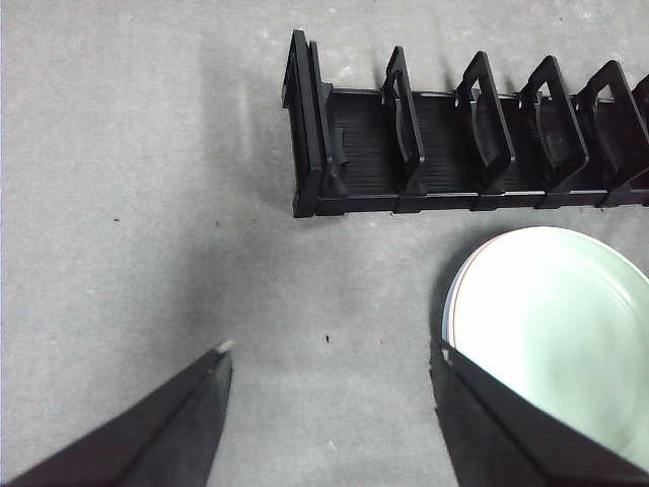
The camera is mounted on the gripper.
**Where's the black rack located at (398, 149) relative to the claw, left or right?**
right

**How far forward, along the gripper's axis, is the black rack located at (398, 149) from the tips of the jaws? Roughly is fine.**
about 12 inches

